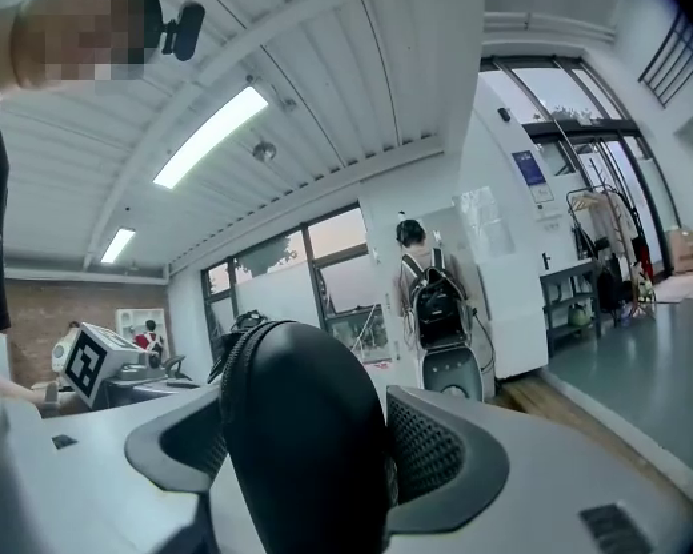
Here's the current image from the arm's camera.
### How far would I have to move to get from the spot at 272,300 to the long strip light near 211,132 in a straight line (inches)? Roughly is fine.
Estimated: 97 in.

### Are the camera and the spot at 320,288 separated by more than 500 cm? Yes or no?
No.

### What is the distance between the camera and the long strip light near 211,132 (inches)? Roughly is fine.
Somewhere near 42 in.

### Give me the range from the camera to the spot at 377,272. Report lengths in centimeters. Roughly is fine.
I'd say 196 cm.

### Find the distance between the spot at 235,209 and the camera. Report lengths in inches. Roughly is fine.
About 104 in.

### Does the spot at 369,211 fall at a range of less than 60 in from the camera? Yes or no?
No.

